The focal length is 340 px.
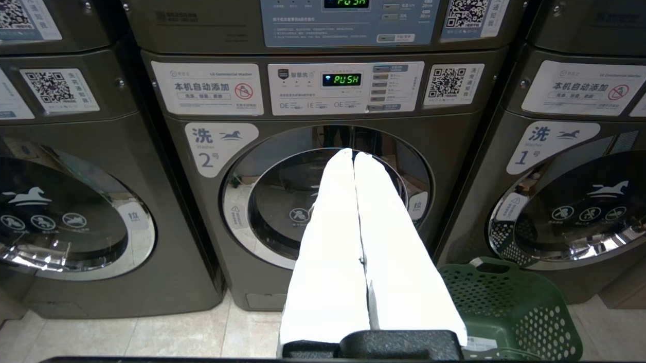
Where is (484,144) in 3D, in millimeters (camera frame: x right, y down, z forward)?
(376, -85, 789)

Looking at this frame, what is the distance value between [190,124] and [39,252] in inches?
26.11

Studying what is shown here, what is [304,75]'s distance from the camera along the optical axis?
0.606 meters

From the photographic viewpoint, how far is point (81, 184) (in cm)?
77.9

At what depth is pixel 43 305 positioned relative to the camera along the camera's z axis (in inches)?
45.24

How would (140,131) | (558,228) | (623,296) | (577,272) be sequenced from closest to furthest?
(140,131) → (558,228) → (577,272) → (623,296)

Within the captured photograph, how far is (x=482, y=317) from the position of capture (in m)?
1.223

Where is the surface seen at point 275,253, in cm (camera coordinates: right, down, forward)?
(-13.4, 20.5, 97.4)

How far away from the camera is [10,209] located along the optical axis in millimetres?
829

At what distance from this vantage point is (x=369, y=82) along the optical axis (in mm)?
624

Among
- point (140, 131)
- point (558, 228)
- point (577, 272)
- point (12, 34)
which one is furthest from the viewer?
point (577, 272)

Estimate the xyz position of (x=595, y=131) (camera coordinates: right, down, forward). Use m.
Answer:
(0.569, -0.104, 0.705)

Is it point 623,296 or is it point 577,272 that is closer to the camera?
point 577,272

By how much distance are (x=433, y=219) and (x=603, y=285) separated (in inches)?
31.48

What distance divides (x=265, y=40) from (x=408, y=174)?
45.1 cm

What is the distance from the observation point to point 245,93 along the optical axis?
627mm

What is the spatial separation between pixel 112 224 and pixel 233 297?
50.2cm

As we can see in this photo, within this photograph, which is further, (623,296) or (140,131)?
(623,296)

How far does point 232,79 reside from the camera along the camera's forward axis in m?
0.606

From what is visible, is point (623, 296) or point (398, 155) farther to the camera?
point (623, 296)

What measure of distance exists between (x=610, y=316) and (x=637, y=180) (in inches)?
29.15

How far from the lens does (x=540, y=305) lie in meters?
1.066

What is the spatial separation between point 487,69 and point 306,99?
0.342m
